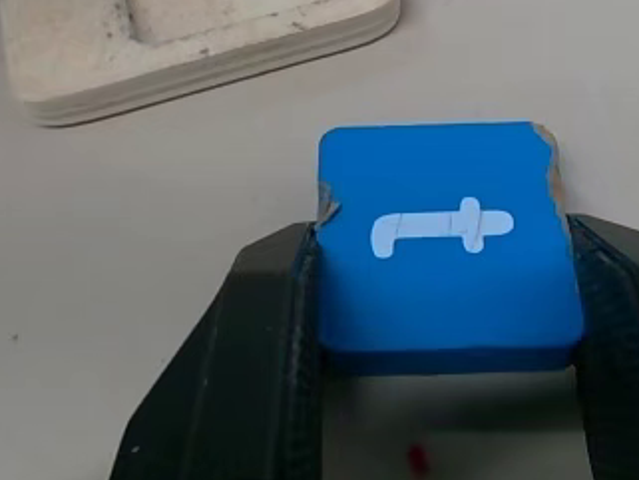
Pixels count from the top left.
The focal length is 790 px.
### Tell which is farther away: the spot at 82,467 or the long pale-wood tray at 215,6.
long pale-wood tray at 215,6

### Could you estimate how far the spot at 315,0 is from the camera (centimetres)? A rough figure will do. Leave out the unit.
12

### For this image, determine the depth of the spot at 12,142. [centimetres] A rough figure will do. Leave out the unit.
12

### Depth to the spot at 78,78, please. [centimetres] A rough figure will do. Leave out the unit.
11

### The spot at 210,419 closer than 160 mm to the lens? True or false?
True.

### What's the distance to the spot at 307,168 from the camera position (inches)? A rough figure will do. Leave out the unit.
4

